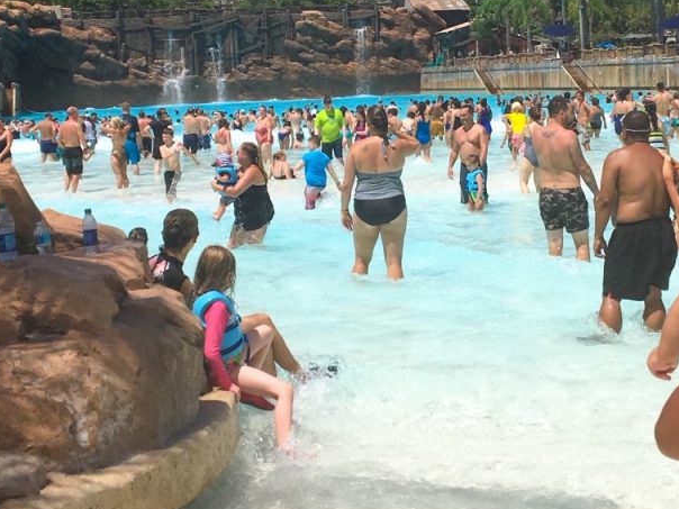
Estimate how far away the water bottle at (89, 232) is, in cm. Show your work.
Opposite edges: (89, 208), (90, 251)
Real size ≈ 22.0 cm
Size in pixels = √((90 − 89)² + (251 − 208)²) = 43 px
Focal length ≈ 950 px
Distance from the camera = focal length × real size / size in pixels = 950 × 22.0 / 43 = 486.0 cm
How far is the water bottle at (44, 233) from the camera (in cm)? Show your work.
Opposite edges: (41, 218), (46, 253)
Real size ≈ 17.2 cm
Size in pixels = √((46 − 41)² + (253 − 218)²) = 35 px
Distance from the camera = focal length × real size / size in pixels = 950 × 17.2 / 35 = 466.9 cm
